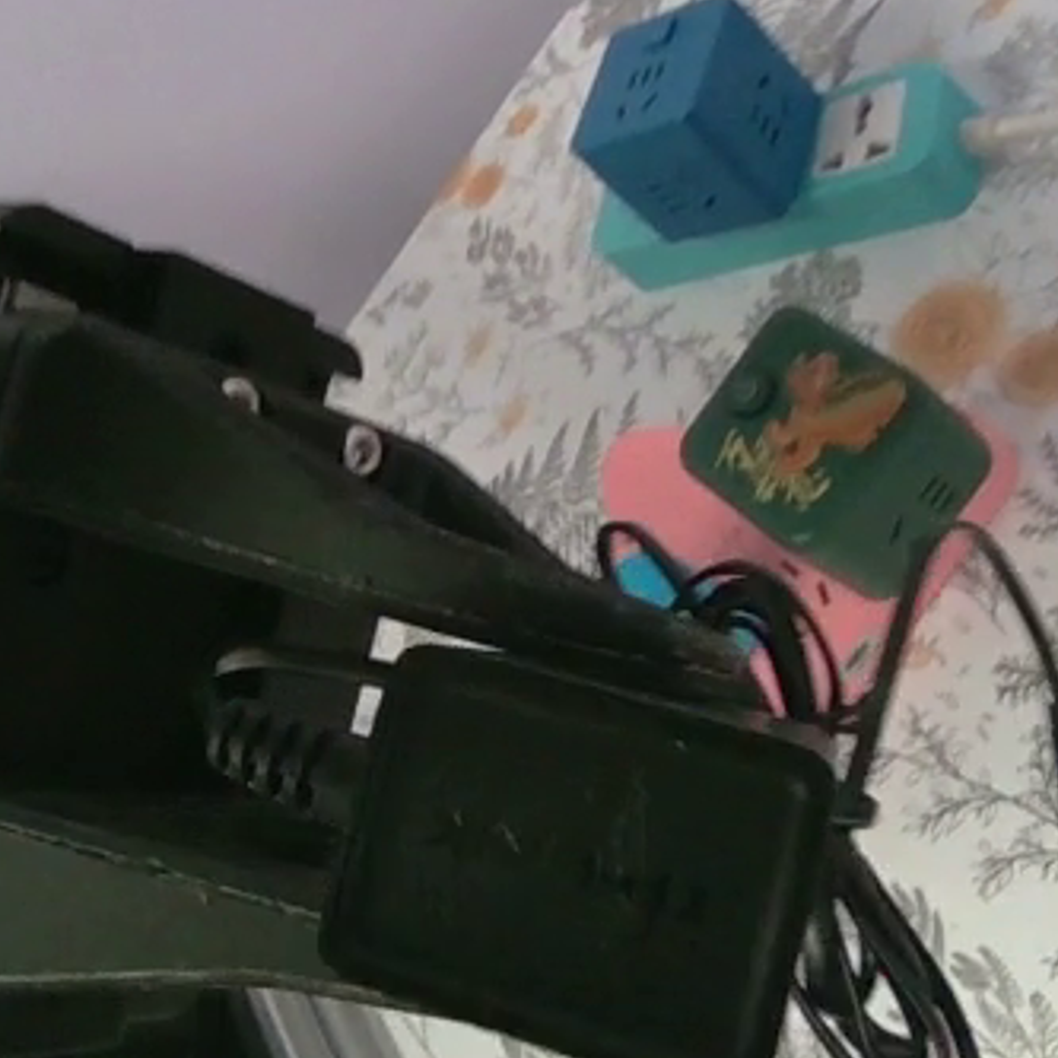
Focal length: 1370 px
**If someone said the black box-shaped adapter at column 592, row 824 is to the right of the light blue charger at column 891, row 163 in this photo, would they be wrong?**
Yes.

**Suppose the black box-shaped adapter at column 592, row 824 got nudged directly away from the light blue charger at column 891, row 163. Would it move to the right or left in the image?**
Left.

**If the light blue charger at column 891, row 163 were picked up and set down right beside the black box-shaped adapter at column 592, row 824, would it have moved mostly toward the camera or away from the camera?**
Toward the camera.

